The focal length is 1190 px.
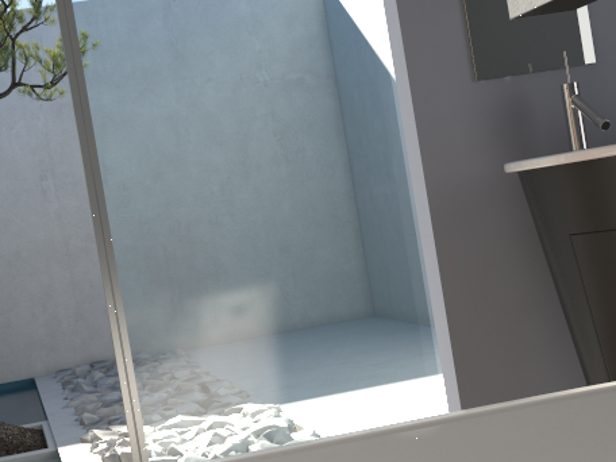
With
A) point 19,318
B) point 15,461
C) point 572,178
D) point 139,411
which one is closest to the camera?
point 572,178

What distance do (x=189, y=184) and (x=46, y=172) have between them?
5883 millimetres

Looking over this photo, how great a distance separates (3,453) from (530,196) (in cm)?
360

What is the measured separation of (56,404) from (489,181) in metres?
4.47

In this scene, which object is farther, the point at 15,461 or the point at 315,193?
the point at 15,461

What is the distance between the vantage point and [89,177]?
317cm

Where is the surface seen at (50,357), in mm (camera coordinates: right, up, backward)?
(-1940, -954, -8865)

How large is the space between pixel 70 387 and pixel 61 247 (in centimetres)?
159

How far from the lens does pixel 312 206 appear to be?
11.0 feet

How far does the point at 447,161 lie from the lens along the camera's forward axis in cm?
332

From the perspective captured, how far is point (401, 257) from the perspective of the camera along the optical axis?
3.40 m

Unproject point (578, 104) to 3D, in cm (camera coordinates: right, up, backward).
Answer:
(71, 33, -324)

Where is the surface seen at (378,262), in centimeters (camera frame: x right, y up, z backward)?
(20, -9, -339)

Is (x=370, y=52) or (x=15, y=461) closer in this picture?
(x=370, y=52)

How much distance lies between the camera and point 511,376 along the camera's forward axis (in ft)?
11.0

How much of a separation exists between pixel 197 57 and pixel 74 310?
594 cm

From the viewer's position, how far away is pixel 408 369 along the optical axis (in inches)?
134

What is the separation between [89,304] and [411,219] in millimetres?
5895

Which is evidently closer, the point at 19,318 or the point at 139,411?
the point at 139,411

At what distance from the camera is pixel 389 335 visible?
3.39 m

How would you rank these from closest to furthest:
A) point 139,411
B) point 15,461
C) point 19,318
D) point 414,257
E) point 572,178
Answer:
1. point 572,178
2. point 139,411
3. point 414,257
4. point 15,461
5. point 19,318

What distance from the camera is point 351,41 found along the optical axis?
3379 millimetres

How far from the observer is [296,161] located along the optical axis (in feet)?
10.9
